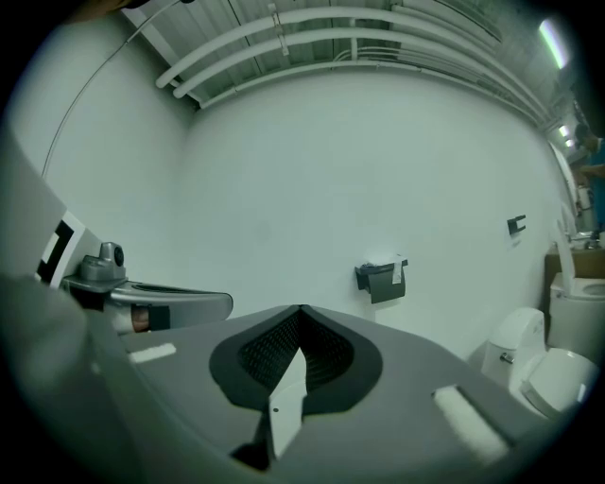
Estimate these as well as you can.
[request] pixel (200, 127) or pixel (386, 297) nearer to camera
Return JSON.
[reply] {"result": "pixel (386, 297)"}
[request] Pixel (270, 250) — depth? Answer in centimeters. Return JSON.
[reply] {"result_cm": 62.3}
[request] i need the depth for pixel (336, 235)
Answer in centimeters. Return JSON.
[reply] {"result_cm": 58.2}
[request] Calculate the distance from pixel (214, 274) to pixel (386, 297). Answer in centimeters. Return JSON.
[reply] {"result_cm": 77.9}
[request] How far does the camera sit from pixel (379, 203)? Answer in centimeters. Return JSON.
[reply] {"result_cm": 56.6}
[request] what is distance of pixel (284, 198) to the camera
Answer in centimeters. Return JSON.
[reply] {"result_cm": 64.1}
